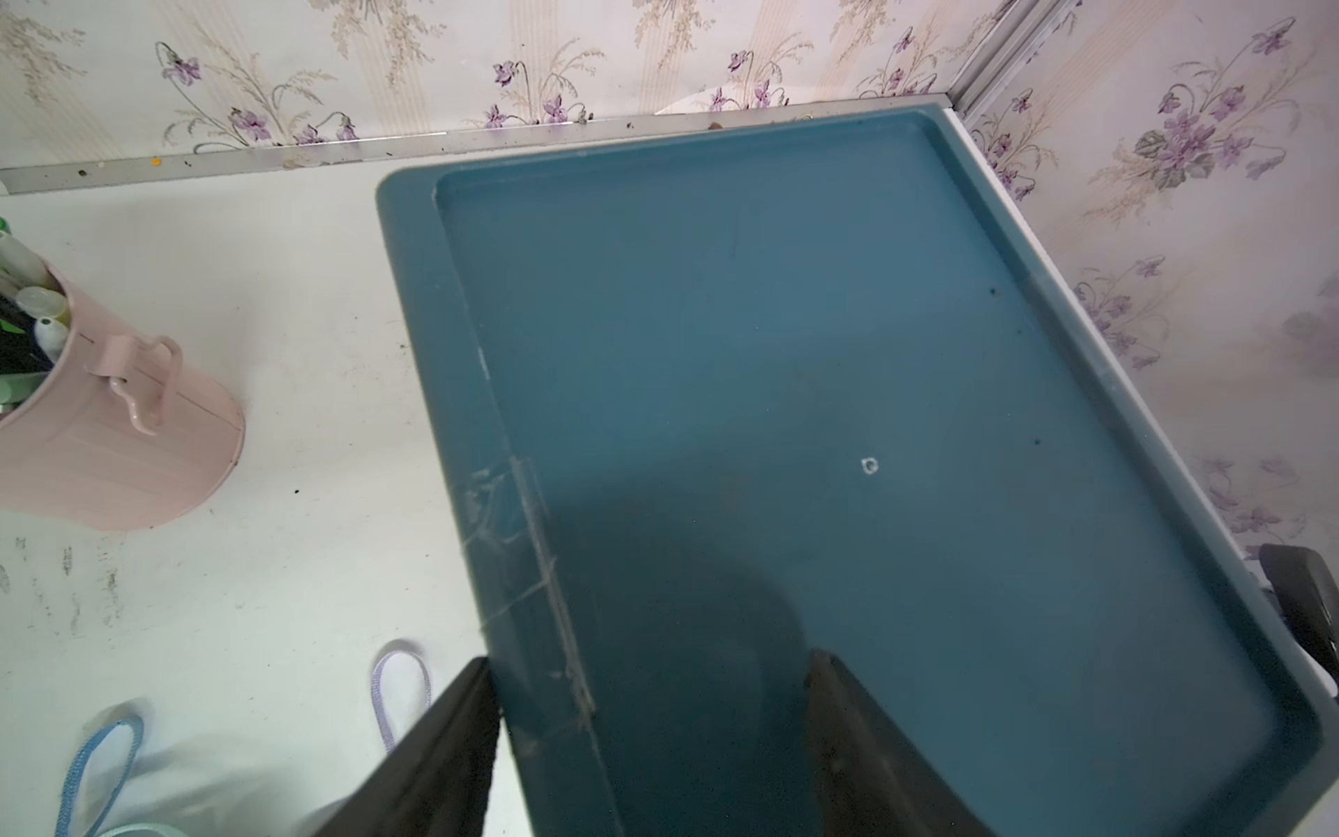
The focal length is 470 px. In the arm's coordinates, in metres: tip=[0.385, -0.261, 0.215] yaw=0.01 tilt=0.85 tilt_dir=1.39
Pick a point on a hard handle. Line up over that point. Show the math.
Hard handle: pixel (123, 347)
Going straight down, the gripper lands at: (661, 678)
Offset right in the image ≈ -0.213 m
Offset up in the image ≈ 0.111 m
Image right, in the arm's axes = (cos(yaw), sin(yaw)) = (cos(0.01), sin(0.01)) = (1.000, 0.010)
Image up, in the arm's axes = (-sin(yaw), cos(yaw)) = (-0.010, 1.000)
Move = offset right × image right + offset up × image up = -0.213 × (1.000, 0.010) + 0.111 × (-0.010, 1.000) = (-0.214, 0.109) m
Goal = tip + move = (0.385, -0.261) + (-0.214, 0.109) = (0.171, -0.152) m
Distance to move = √((-0.214)² + 0.109²) = 0.240 m
Lined up before the move (within 0.02 m)? 0.240 ≥ 0.02, so no
